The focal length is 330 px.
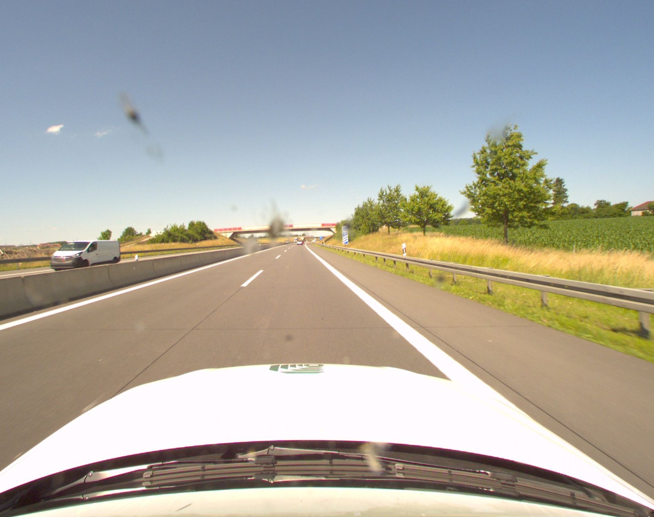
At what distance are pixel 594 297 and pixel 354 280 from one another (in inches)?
285

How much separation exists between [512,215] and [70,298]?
2192 centimetres

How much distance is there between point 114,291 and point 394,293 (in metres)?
8.52

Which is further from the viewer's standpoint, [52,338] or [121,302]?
[121,302]

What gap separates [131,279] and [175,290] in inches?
128

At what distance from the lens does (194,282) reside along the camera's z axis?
12102mm

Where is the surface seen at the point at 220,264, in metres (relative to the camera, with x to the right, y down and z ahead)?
(-7.19, 0.39, 21.74)

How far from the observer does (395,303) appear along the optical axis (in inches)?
313

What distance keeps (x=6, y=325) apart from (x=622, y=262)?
18.9 m

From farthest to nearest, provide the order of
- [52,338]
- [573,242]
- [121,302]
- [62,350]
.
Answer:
[573,242] → [121,302] → [52,338] → [62,350]

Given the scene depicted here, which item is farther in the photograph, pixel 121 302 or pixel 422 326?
pixel 121 302

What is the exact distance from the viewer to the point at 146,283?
11.9 m

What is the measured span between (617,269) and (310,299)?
11091 millimetres

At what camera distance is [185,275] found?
14523 millimetres

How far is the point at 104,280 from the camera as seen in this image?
10372 mm

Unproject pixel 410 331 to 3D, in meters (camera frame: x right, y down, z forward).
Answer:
(1.33, 1.17, 5.71)

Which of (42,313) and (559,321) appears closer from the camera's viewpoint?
(559,321)

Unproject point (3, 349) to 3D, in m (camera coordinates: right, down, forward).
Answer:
(-4.68, 1.30, 4.42)

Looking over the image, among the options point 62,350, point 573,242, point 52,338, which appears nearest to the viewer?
point 62,350

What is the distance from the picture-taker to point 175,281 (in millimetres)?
12252

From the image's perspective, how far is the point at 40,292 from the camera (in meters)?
7.65

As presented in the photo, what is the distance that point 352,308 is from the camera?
756cm

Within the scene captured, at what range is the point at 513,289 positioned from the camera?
38.4ft
